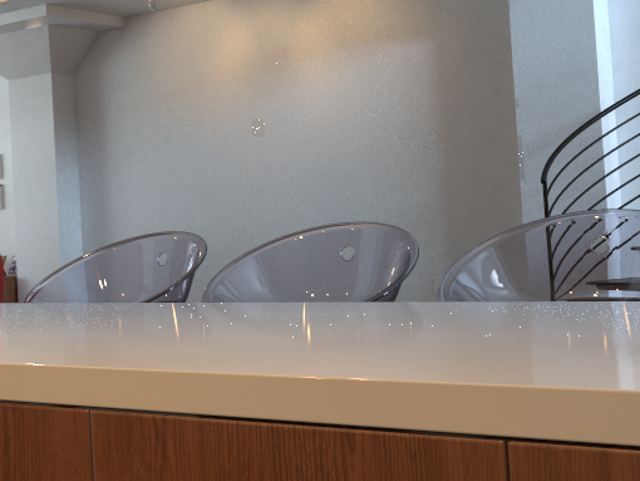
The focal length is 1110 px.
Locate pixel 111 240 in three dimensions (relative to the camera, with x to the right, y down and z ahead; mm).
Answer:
(-1967, 0, 10410)

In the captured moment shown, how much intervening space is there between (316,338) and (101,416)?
1.14 feet

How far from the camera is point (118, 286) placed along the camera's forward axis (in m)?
3.18

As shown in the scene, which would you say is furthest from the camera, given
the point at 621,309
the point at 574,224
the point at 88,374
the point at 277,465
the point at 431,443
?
the point at 574,224

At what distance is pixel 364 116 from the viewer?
8868 mm

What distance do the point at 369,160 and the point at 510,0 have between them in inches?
68.7

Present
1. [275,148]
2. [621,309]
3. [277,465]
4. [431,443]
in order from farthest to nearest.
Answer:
[275,148] → [621,309] → [277,465] → [431,443]

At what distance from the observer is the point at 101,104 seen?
10406 millimetres

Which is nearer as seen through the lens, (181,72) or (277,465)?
(277,465)

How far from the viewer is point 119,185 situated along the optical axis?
33.9ft

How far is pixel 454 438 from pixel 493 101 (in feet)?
24.0

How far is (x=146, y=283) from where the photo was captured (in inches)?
125

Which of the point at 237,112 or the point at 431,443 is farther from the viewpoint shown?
the point at 237,112

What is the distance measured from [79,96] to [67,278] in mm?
7725

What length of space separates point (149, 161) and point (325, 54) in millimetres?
2084

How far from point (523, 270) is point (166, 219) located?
25.5 ft

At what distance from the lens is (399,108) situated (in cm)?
869

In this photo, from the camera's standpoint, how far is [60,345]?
168 centimetres

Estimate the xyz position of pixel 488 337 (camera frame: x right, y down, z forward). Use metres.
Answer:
(0.22, 0.13, 1.51)

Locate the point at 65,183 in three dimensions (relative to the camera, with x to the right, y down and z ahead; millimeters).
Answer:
(-2414, -535, 10454)

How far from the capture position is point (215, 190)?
9.71 metres

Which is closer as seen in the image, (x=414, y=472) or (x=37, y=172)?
(x=414, y=472)

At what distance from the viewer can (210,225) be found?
384 inches
